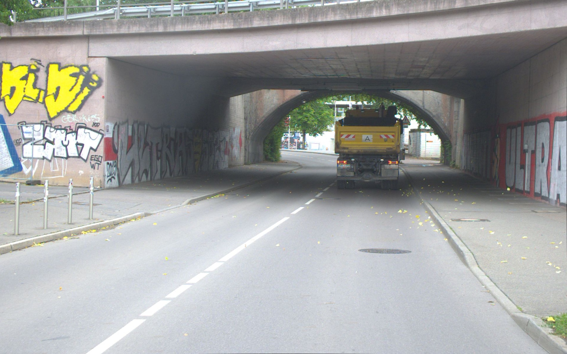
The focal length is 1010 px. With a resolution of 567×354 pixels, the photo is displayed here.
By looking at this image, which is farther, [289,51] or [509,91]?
[509,91]

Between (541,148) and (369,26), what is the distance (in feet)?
24.6

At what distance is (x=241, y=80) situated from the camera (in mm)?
49887

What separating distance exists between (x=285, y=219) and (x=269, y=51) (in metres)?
8.95

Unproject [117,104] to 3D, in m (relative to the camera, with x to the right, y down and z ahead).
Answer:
(-5.56, -2.32, 34.17)

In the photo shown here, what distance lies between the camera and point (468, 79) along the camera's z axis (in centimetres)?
4638

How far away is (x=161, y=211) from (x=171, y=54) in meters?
8.18

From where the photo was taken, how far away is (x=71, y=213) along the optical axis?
908 inches

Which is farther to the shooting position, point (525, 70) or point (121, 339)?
point (525, 70)

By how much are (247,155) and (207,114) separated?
15.9m

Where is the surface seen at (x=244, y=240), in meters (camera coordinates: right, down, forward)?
(-0.66, 1.21, 18.22)

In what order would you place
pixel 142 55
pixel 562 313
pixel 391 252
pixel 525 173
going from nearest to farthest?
pixel 562 313, pixel 391 252, pixel 142 55, pixel 525 173

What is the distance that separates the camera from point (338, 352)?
8.15 metres

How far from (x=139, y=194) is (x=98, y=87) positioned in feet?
16.4

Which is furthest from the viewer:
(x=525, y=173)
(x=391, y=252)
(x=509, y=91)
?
(x=509, y=91)

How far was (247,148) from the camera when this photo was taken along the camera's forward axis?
218 feet

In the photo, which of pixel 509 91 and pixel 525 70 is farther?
pixel 509 91

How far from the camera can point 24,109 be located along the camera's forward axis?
116 ft

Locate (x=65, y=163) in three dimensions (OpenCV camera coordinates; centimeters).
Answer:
(-741, -35, 3471)

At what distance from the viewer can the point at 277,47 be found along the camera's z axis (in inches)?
1222

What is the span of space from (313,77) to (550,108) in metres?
17.8

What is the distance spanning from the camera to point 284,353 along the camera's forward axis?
319 inches

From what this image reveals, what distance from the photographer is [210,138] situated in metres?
51.8
